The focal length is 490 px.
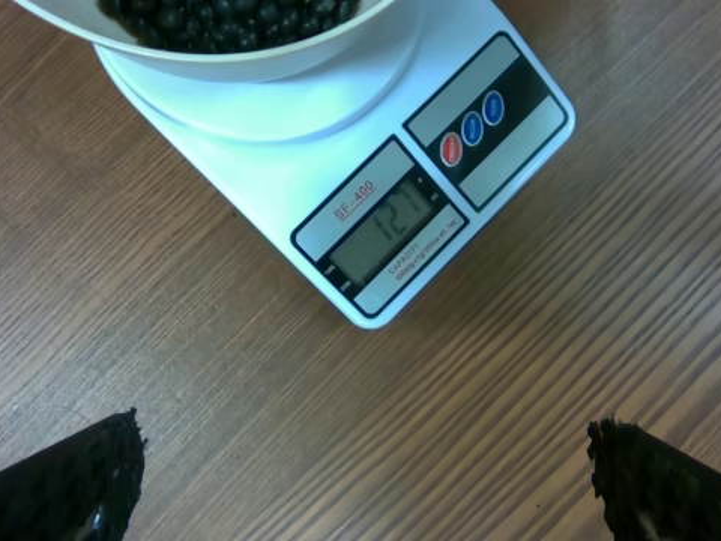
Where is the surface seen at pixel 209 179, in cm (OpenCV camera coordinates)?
(-6.5, -4.0, 21.5)

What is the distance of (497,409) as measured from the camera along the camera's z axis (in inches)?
10.05

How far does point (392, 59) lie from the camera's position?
0.686 ft

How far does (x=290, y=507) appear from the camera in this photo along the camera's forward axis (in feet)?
0.81

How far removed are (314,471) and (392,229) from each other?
128 mm

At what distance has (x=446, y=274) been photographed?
250 millimetres

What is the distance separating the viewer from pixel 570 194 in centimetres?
25.5

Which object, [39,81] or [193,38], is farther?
[39,81]

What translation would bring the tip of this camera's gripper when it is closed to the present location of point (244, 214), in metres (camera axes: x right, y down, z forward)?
(-0.054, -0.059, 0.122)

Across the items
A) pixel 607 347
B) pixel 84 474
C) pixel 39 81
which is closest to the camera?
pixel 84 474

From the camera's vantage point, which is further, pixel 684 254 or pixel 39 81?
pixel 684 254

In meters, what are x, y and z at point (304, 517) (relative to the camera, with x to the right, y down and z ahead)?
(-0.028, 0.125, 0.247)

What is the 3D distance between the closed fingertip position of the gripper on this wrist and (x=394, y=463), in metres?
0.17

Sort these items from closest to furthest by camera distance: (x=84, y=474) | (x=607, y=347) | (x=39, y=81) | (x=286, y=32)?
(x=84, y=474) < (x=286, y=32) < (x=39, y=81) < (x=607, y=347)

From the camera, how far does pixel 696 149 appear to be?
0.859ft

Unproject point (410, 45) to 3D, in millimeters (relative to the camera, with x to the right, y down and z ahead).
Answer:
(22, -97, 210)

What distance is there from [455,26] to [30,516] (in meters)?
0.23

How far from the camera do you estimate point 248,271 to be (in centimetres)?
24.0

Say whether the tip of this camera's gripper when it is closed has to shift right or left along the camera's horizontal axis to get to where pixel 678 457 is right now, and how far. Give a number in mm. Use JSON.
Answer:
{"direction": "right", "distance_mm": 48}

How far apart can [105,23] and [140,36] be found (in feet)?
0.04

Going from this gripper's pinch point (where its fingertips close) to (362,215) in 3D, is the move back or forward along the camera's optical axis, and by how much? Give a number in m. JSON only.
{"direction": "forward", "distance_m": 0.128}

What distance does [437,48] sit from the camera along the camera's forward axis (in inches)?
8.72

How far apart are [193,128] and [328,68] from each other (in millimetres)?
63

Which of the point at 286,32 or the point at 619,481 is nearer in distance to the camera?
the point at 619,481

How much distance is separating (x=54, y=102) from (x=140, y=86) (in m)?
0.06

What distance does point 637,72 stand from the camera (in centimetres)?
25.7

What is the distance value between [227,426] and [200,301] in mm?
63
